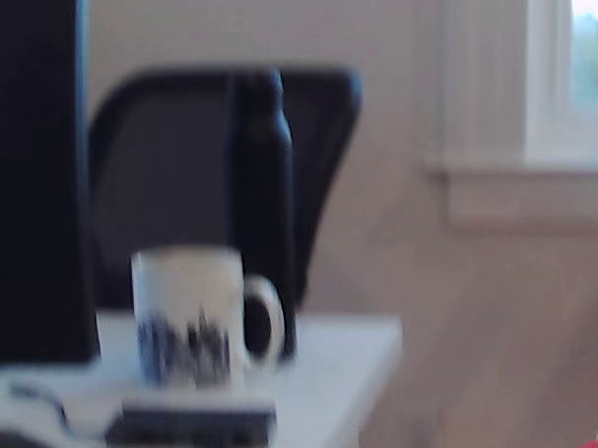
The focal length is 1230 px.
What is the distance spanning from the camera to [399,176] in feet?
5.194

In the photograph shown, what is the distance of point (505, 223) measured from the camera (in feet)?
5.142

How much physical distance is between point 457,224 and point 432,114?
0.146 metres

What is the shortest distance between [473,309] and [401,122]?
264 millimetres

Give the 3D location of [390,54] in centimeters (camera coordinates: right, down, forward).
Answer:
(11.6, -21.9, 156.0)

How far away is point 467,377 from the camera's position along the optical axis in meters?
1.613

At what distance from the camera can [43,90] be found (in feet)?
1.958

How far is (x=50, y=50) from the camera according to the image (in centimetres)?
59.3

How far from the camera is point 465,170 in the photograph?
1.565m

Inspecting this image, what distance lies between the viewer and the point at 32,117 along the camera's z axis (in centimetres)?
60.0

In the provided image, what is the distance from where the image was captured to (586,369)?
1.583 m

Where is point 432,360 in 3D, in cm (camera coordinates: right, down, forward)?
(17.8, 18.3, 161.8)

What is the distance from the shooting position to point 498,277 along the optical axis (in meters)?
1.581

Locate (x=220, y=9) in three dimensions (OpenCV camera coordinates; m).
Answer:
(-0.111, -0.283, 1.592)
